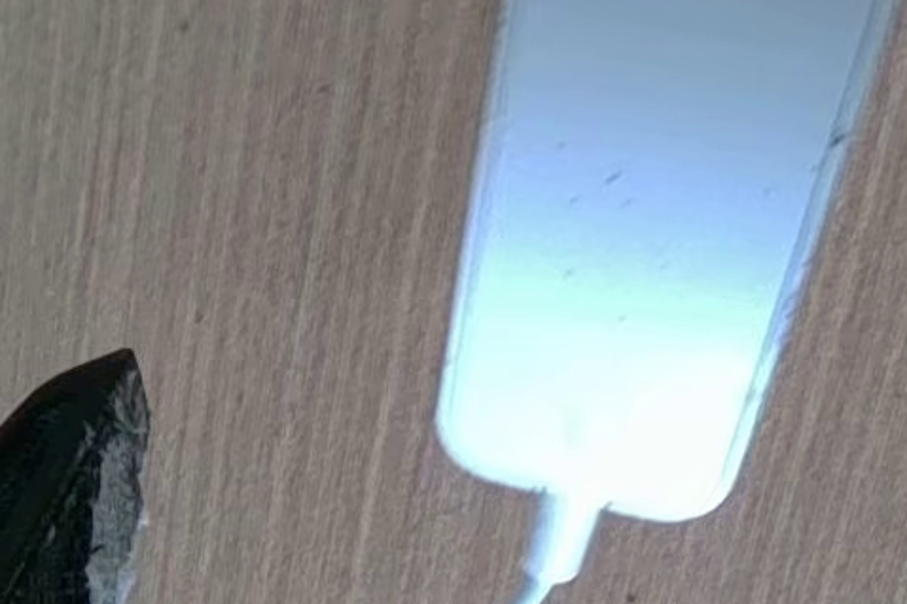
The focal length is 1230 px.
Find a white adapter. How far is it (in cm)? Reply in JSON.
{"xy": [699, 2], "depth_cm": 9.7}
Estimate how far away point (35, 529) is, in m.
0.088
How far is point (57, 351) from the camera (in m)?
0.174
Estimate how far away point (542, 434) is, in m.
0.112
